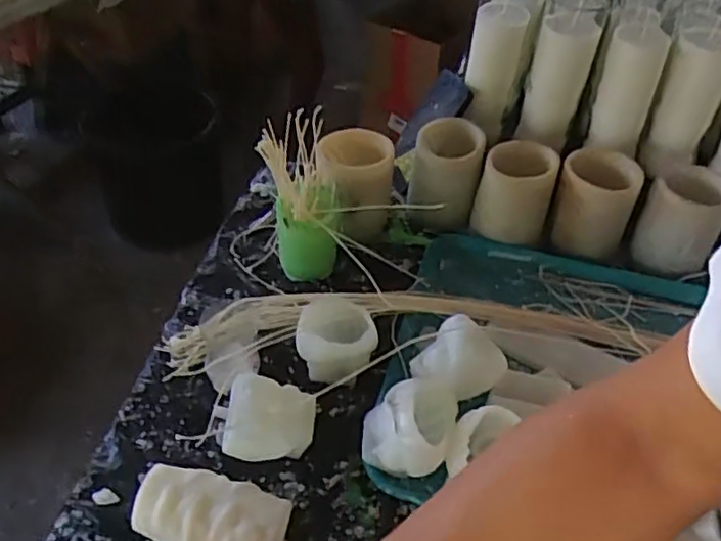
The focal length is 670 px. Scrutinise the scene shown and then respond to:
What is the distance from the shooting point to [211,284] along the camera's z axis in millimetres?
801

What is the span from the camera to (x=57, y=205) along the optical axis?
1.986 m

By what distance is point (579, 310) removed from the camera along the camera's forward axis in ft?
2.469

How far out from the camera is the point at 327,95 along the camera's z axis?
2.775 meters

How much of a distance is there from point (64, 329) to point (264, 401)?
1.570 m

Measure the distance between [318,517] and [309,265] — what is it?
285 mm

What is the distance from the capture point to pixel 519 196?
77.4 cm

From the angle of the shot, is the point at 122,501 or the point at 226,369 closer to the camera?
the point at 122,501

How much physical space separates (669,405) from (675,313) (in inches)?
18.12

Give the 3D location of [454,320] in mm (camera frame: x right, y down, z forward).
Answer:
(91, 48, 647)

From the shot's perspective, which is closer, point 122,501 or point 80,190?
point 122,501

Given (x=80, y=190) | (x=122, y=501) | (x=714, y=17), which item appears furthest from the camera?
(x=80, y=190)

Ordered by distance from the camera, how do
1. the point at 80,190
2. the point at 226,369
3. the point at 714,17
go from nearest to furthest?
the point at 226,369
the point at 714,17
the point at 80,190

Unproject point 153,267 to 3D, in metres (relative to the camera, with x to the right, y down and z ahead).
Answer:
(-0.671, -0.010, 2.164)

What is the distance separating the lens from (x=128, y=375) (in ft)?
6.722

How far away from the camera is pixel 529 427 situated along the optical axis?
398 millimetres

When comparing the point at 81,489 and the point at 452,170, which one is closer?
the point at 81,489

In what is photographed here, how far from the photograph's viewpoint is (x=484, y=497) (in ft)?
1.291

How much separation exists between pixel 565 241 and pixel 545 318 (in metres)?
0.138

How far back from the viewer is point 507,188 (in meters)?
0.765

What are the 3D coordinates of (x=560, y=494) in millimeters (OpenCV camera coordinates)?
(110, 122, 369)

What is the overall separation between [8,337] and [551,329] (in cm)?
164.5

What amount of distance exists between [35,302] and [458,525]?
1.830 m
